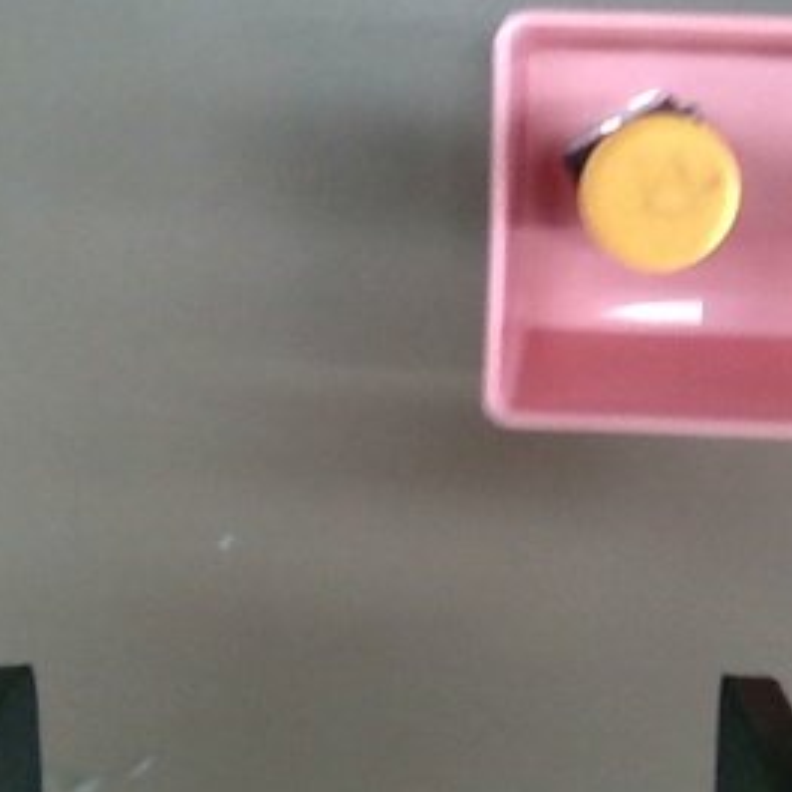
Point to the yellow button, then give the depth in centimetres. [653, 195], 28.6 cm
